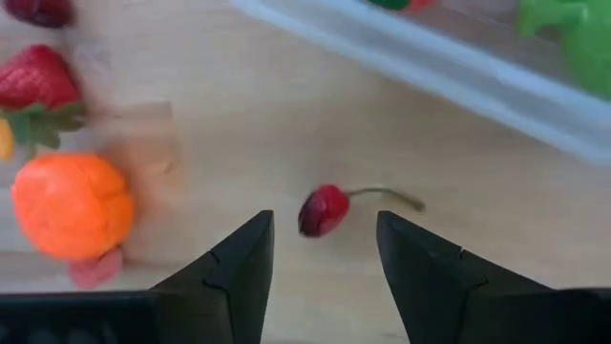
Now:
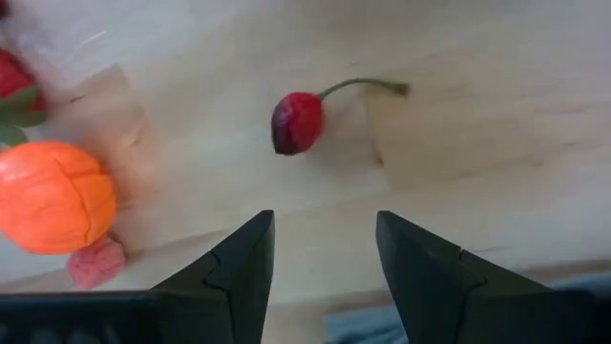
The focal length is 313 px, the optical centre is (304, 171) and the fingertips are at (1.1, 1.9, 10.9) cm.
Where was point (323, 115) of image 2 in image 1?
[349, 214]
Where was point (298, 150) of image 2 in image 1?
[320, 234]
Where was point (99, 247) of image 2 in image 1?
[102, 255]
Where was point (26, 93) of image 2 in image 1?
[73, 104]
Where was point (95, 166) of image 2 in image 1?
[121, 183]
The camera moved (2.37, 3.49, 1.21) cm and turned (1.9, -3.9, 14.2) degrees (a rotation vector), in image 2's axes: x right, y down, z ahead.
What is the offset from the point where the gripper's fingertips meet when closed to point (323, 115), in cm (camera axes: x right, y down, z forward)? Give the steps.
Match in image 1: (349, 214)
Lens distortion: small
With the camera's turn undone = (349, 214) rotated by (-1.9, 3.9, -14.2) degrees = (382, 210)
Disparity in y = 210 - 115 = 95 px
Pixels from centre = 210 - 171 = 39 px
Depth = (focal length * move down - pixels from centre * move ahead) / disparity = (313 * 3.49 - 39 * 1.21) / 95 = (1092.37 - 47.19) / 95 = 1045.18 / 95 = 11.0 cm
Right of the camera = (x - centre x) * depth / focal length = (323 - 304) * 11.0 / 313 = 0.7 cm
Down from the camera = (y - centre y) * depth / focal length = (115 - 171) * 11.0 / 313 = -2.0 cm
Offset = (right, down, depth) - fingertips = (0.7, -2.0, 11.0) - (1.1, 1.9, 10.9) = (-0.4, -3.9, 0.1) cm
Between the fingers? no
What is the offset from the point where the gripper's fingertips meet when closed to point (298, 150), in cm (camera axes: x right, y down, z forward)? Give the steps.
Match in image 1: (320, 234)
Lens distortion: small
With the camera's turn undone = (320, 234) rotated by (-1.9, 3.9, -14.2) degrees = (358, 237)
Disparity in y = 237 - 150 = 87 px
Pixels from centre = 237 - 171 = 66 px
Depth = (focal length * move down - pixels from centre * move ahead) / disparity = (313 * 3.49 - 66 * 1.21) / 87 = (1092.37 - 79.86) / 87 = 1012.51 / 87 = 11.6 cm
Right of the camera = (x - centre x) * depth / focal length = (298 - 304) * 11.6 / 313 = -0.2 cm
Down from the camera = (y - centre y) * depth / focal length = (150 - 171) * 11.6 / 313 = -0.8 cm
Offset = (right, down, depth) - fingertips = (-0.2, -0.8, 11.6) - (1.1, 1.9, 10.9) = (-1.3, -2.7, 0.7) cm
Between the fingers? no
